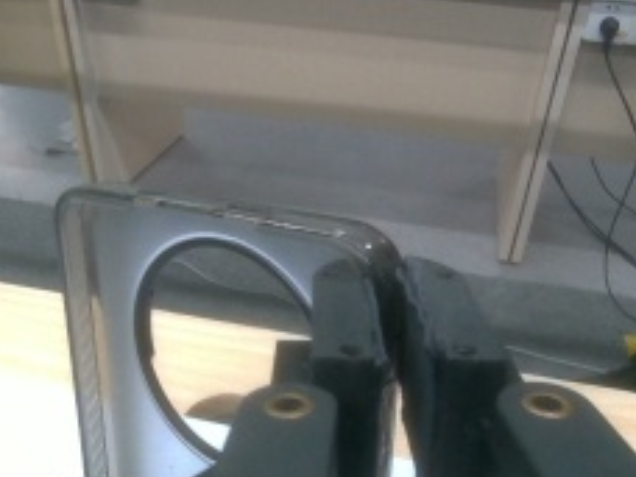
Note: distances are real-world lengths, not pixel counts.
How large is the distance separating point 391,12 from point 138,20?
62.2 cm

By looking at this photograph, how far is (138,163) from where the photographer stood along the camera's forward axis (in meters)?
1.925

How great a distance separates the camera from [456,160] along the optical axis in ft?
7.127

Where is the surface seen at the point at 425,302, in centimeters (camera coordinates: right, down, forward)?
(1.6, 1.0, 9.0)

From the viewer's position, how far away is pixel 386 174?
2055mm

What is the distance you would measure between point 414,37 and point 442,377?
1402 mm

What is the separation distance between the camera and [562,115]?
1.384m

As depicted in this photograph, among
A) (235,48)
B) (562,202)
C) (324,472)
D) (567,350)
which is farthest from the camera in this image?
(562,202)

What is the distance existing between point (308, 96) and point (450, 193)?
66.1 centimetres

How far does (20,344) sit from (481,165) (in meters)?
1.956

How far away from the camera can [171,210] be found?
12.8 cm

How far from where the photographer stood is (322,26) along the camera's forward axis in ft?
4.647

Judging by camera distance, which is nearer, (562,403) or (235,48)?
(562,403)

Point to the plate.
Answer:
[112, 350]

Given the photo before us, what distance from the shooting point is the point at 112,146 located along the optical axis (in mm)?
1759

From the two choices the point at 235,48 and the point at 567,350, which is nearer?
the point at 567,350

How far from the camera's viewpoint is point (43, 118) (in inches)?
91.88

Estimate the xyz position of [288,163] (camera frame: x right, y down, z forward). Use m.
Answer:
(-0.100, -0.257, 2.103)
